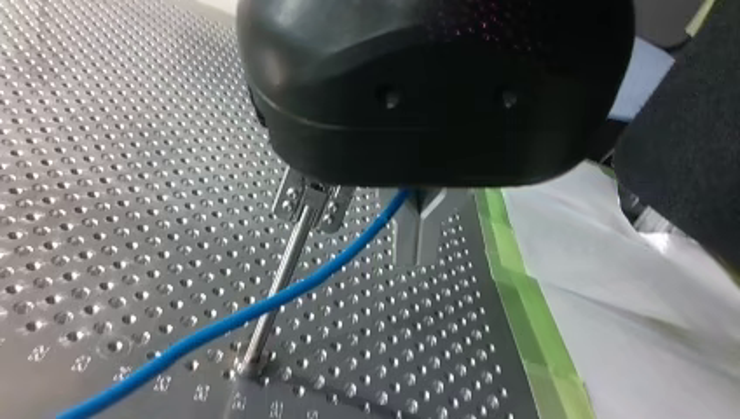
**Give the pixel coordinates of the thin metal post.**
column 288, row 262

